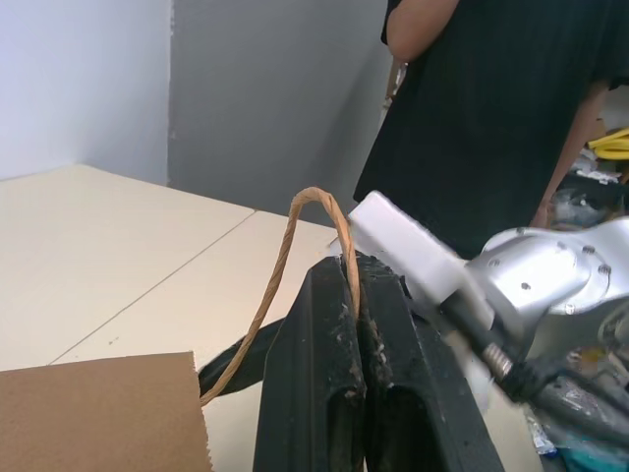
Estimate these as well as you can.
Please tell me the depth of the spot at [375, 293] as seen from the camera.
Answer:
approximately 2.8 in
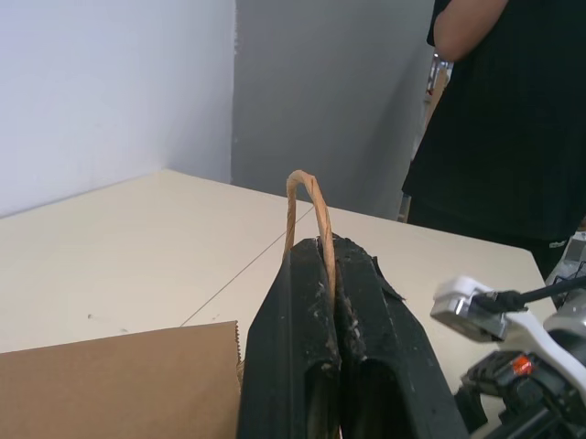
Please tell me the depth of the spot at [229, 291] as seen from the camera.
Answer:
approximately 17.0 in
